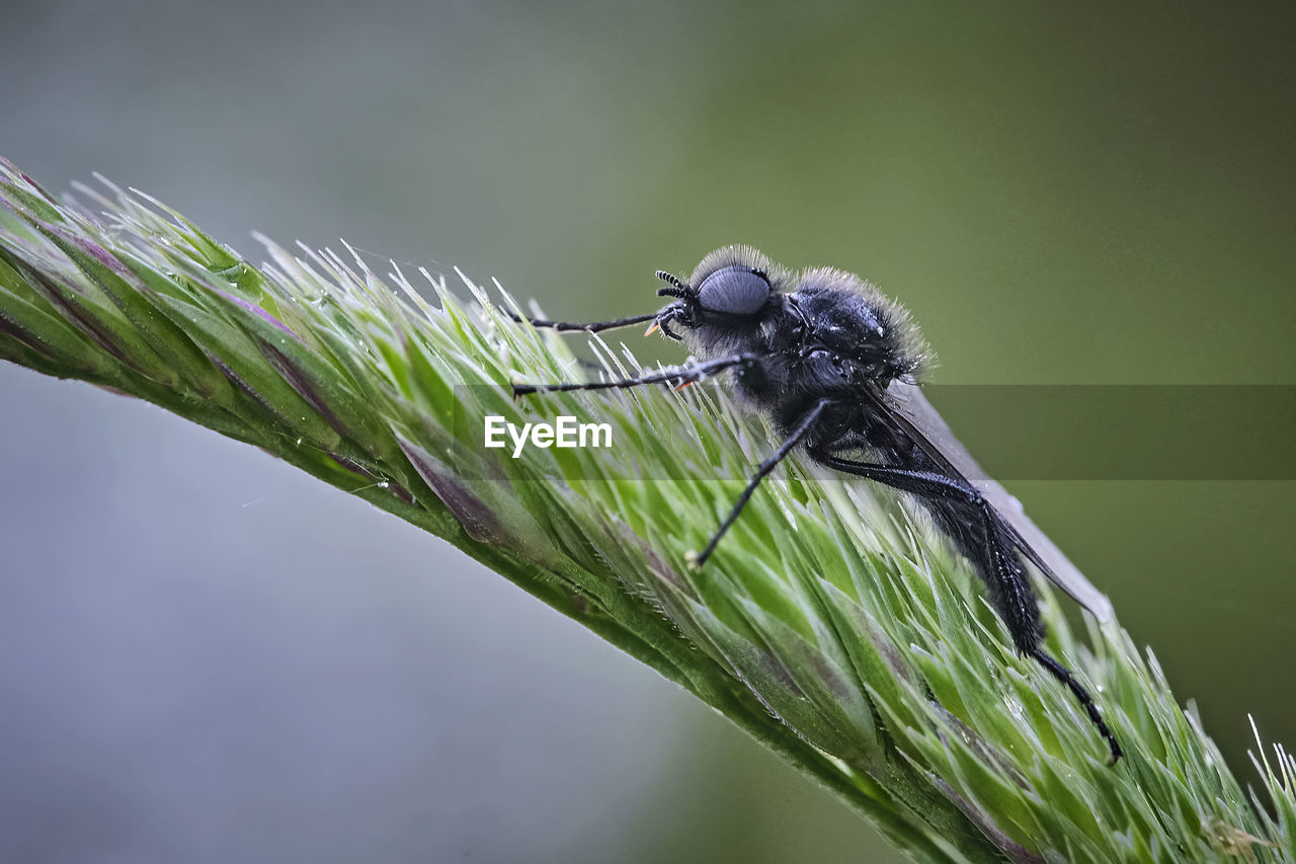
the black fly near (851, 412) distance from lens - 2.1 cm.
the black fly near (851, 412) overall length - 1.2 cm.
